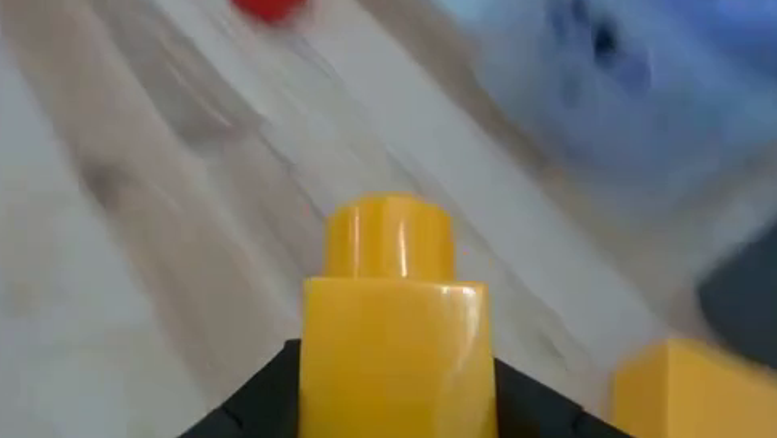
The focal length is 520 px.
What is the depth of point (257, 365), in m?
0.182
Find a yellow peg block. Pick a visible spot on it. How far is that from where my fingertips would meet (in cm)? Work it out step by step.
Where the fingertips would meet: pixel (386, 365), depth ≈ 10.9 cm
Yellow peg block: pixel (394, 379), depth ≈ 8.1 cm
Ahead = object depth − fingertip depth = 8.1 − 10.9 = -2.8 cm
Right of the fingertips ≈ -0.1 cm
Down from the fingertips ≈ -0.3 cm
Straight-line distance = √(ahead² + right² + down²) = √((-2.8)² + (-0.1)² + (-0.3)²) = 2.8 cm
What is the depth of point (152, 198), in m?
0.208
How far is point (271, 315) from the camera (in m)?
0.192
